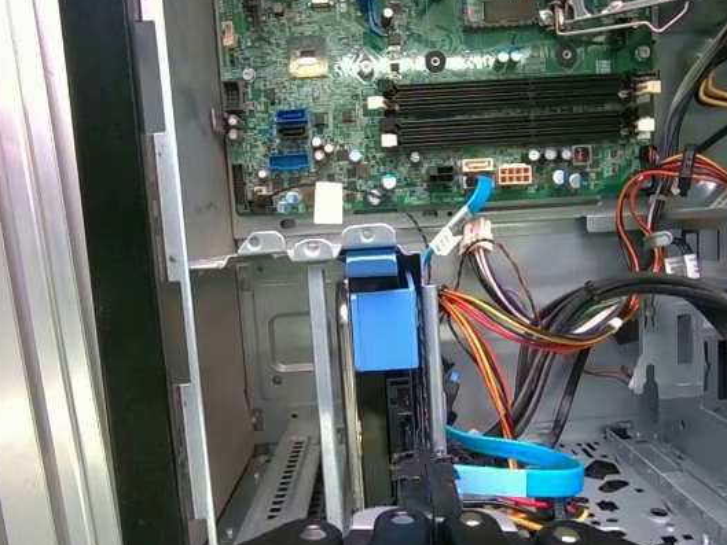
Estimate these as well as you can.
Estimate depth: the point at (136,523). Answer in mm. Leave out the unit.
167
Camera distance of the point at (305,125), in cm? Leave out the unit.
31.2
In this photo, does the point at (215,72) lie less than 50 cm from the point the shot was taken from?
Yes.
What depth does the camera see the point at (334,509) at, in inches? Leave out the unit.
7.3
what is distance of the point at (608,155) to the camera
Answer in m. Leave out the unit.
0.314
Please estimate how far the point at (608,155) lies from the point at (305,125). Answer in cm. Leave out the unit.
17.7
